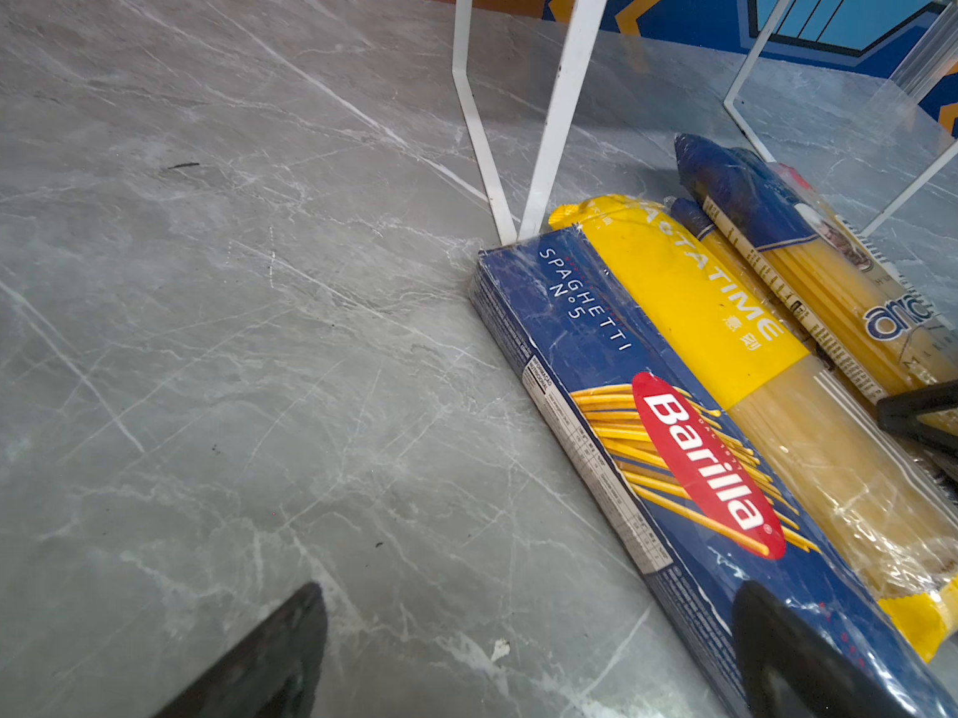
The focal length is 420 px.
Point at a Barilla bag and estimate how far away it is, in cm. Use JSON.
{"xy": [711, 524], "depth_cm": 16.4}
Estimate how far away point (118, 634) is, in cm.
13.8
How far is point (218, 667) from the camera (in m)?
0.068
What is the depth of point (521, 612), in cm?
16.9
